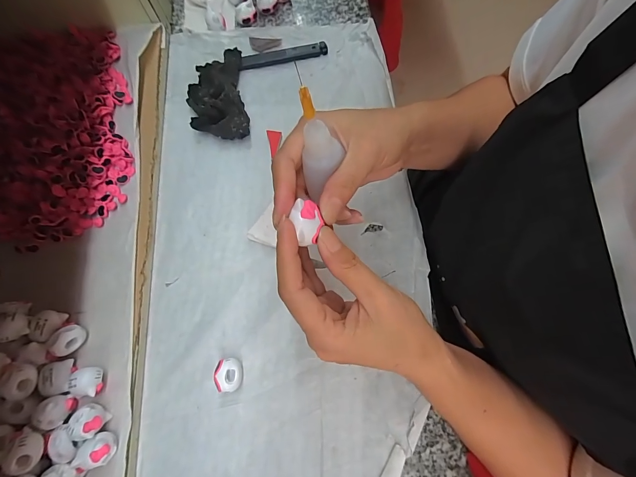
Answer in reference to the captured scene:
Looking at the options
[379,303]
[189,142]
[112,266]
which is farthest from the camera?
[189,142]

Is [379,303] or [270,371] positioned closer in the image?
[379,303]

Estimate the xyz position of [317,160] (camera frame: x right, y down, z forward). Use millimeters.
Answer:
(0, -45, 182)

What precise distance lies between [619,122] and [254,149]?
28.6 cm

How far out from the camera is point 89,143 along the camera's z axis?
1.020 feet

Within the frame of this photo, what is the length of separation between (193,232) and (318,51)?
0.838 feet

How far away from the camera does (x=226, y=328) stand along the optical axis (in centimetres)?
27.9

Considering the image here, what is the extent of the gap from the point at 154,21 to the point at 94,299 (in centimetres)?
31.9

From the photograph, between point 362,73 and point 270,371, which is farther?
point 362,73

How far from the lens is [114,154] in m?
0.31

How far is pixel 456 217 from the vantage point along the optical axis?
281 mm

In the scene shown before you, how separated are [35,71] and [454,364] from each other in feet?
1.62

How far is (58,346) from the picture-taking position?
250 millimetres

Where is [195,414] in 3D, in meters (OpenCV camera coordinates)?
(-0.101, 0.145, 0.261)

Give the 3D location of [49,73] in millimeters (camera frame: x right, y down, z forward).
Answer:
(-290, -178, 342)

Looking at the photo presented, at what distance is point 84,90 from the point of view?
12.97 inches

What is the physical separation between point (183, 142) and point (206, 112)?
0.04m

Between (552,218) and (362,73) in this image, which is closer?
(552,218)

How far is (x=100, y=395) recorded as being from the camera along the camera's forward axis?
253 mm

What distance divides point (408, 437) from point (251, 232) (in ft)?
0.71

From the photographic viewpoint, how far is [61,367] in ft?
0.83

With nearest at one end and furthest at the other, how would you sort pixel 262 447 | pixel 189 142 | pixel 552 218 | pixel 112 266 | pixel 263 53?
pixel 552 218, pixel 262 447, pixel 112 266, pixel 189 142, pixel 263 53

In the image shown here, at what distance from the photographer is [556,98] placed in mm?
206
